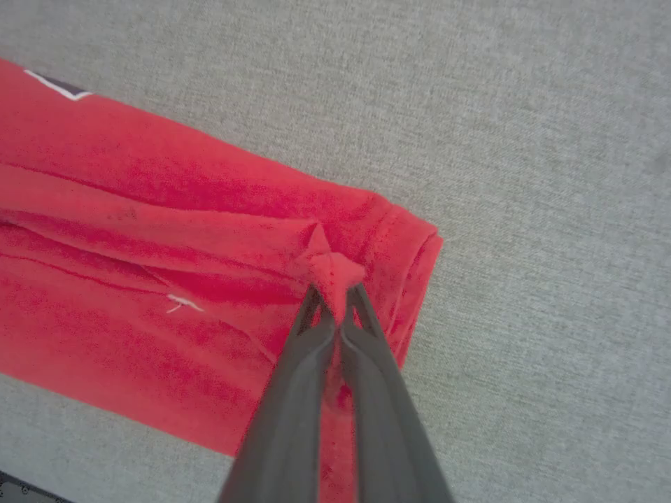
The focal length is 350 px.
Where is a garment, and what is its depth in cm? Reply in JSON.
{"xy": [85, 209], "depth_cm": 12.4}
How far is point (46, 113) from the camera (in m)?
0.136
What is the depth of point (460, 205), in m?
0.133
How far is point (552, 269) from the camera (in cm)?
13.0
